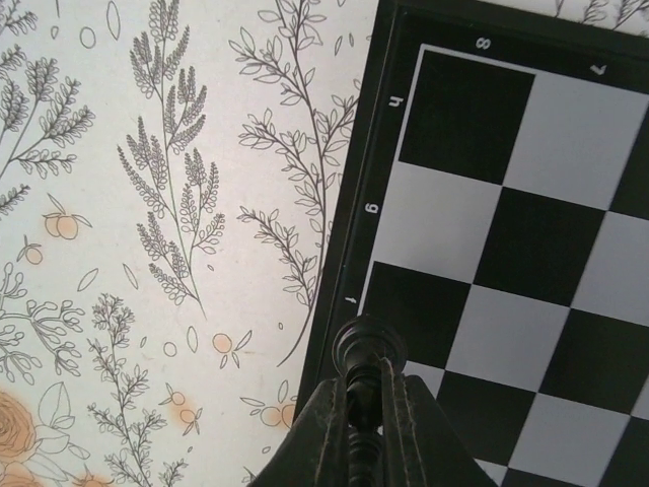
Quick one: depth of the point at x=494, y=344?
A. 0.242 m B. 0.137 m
B
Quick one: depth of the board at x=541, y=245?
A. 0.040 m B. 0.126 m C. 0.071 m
B
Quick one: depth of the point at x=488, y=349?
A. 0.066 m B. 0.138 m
B
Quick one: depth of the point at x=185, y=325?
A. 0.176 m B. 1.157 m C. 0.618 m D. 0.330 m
A
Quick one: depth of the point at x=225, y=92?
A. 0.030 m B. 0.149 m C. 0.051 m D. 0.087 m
B
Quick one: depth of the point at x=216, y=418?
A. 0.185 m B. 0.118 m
A
